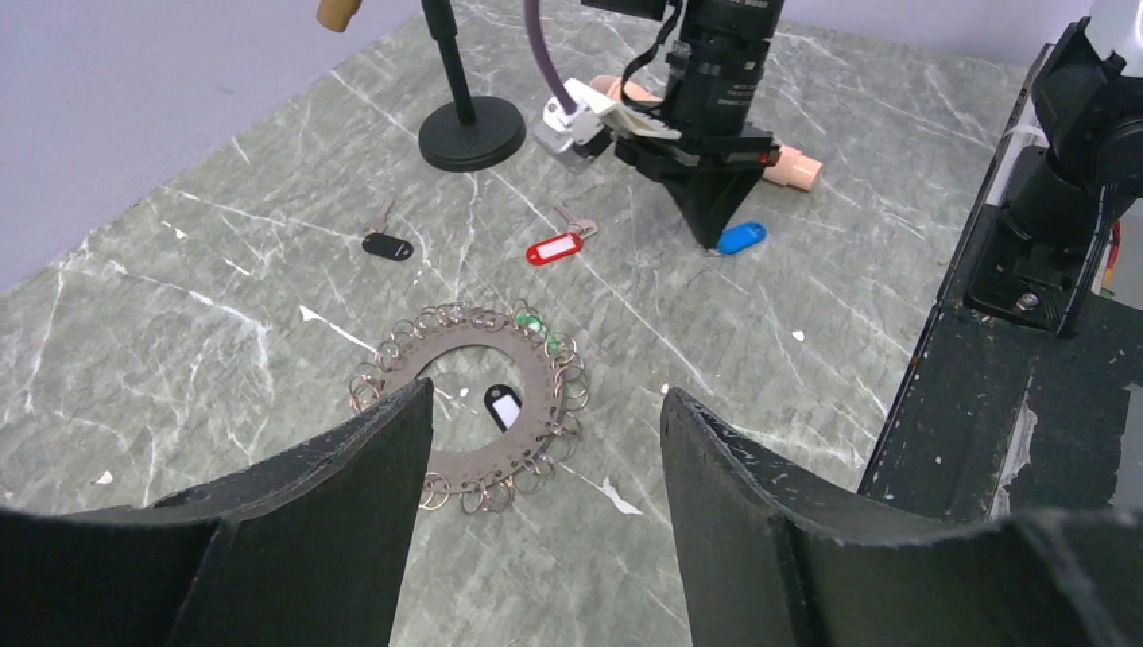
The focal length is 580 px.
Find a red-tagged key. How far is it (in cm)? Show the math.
Pixel: (561, 245)
Endpoints: (527, 258), (581, 238)
Size in the image = √((581 - 527)² + (258 - 238)²) = 58 px
Real size ≈ 4.8 cm
Depth = focal length · real size / size in the image = 580 · 4.8 / 58 = 48.0 cm
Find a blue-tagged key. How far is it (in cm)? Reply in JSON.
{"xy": [744, 236], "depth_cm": 47.1}
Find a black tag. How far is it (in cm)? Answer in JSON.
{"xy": [383, 245], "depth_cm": 51.5}
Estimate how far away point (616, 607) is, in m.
0.325
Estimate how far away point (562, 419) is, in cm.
39.9
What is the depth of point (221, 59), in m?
0.615
